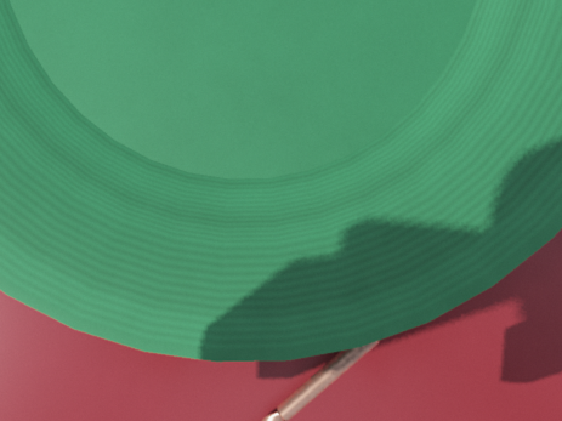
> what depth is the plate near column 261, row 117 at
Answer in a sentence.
From the lens, the plate near column 261, row 117 is about 6.0 inches away.
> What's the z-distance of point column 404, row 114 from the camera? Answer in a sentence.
The camera sees point column 404, row 114 at a depth of 6.0 inches.
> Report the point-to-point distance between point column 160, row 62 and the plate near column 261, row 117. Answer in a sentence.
Between point column 160, row 62 and the plate near column 261, row 117, the distance is 1.1 inches.
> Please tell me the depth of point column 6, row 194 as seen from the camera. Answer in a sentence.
Point column 6, row 194 appears at a camera distance of 5.8 inches.
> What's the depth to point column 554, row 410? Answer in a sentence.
Point column 554, row 410 appears at a camera distance of 6.7 inches.
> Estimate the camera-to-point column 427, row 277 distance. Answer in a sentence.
The camera is separated from point column 427, row 277 by 5.8 inches.
